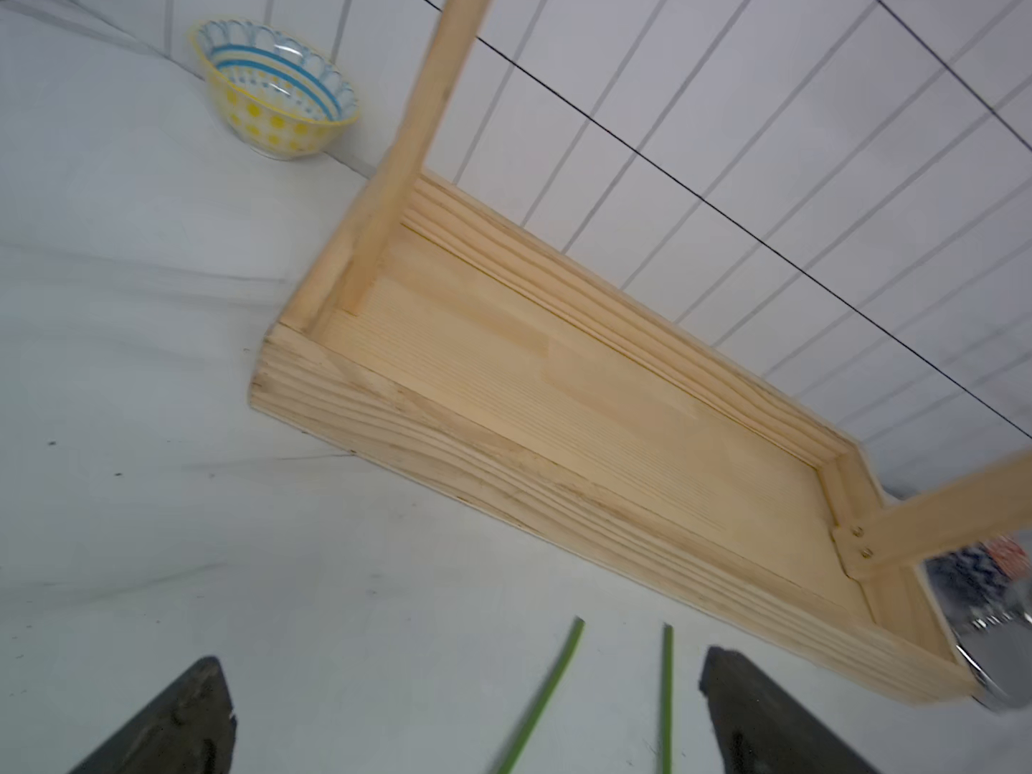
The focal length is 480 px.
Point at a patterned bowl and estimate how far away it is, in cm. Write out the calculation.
Position in the image: (269, 59)
Edges: (224, 120), (306, 45)
Span in pixels = sqrt((306 - 224)**2 + (120 - 45)**2) = 111 px
True span ~ 8.3 cm
Depth = focal length * true span / span in pixels = 480 * 8.3 / 111 = 35.9 cm
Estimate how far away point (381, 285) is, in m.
0.350
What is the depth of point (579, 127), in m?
0.388
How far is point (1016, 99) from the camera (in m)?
0.348
